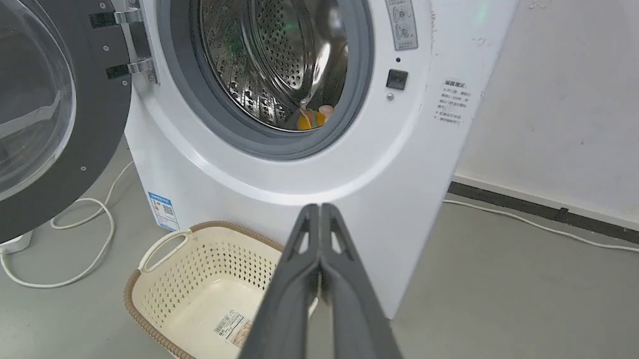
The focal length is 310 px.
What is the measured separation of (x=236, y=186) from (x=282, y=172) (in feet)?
0.35

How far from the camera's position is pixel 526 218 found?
0.91 m

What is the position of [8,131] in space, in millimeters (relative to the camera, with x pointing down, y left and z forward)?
(-58, 375, 351)

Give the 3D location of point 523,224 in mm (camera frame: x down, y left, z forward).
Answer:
(132, -596, 899)

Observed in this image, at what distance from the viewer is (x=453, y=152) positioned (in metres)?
0.38

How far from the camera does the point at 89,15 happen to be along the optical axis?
415mm

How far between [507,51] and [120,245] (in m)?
1.06

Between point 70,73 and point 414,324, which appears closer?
point 70,73

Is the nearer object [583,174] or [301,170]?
[301,170]

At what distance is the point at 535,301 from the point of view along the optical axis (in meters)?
0.69

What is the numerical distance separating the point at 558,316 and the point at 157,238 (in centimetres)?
95.7

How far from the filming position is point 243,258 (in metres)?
0.64

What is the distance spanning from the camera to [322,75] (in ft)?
2.68

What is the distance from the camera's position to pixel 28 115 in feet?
1.19

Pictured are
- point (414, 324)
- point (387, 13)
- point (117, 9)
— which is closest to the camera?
point (387, 13)

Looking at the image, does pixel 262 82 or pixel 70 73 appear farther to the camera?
pixel 262 82

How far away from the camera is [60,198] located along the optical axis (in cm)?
46.0

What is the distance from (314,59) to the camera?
79.8 cm

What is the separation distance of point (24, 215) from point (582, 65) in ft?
3.67

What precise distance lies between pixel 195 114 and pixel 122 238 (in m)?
0.45

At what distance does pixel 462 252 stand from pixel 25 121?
897 millimetres

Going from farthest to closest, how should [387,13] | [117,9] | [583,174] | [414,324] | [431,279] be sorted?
1. [583,174]
2. [431,279]
3. [414,324]
4. [117,9]
5. [387,13]

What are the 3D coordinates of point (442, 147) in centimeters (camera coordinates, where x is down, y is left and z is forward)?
(-3.9, -14.9, 38.0)
